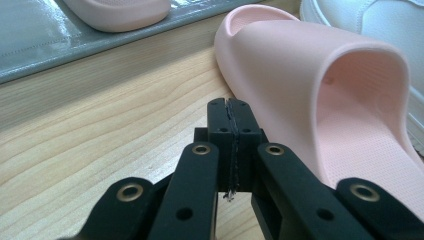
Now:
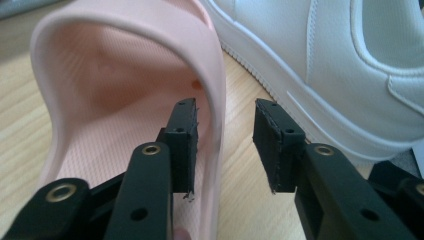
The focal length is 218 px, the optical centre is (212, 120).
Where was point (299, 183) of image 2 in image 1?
on the gripper
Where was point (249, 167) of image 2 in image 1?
hidden
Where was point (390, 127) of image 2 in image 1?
out of view
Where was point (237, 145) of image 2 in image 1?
hidden
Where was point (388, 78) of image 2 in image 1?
out of view
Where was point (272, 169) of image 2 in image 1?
on the gripper
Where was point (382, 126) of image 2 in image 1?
out of view
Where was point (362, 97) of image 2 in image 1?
out of view
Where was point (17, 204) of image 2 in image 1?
hidden
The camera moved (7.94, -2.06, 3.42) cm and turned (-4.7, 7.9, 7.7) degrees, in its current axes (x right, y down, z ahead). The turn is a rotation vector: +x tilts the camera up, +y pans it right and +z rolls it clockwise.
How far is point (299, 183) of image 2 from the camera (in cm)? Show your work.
In image 1: it moves with the camera, so can't triangulate
Depth by eye ≈ 8.0 cm
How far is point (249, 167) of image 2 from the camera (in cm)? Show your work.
In image 1: hidden, so can't triangulate
Depth by eye ≈ 15.5 cm
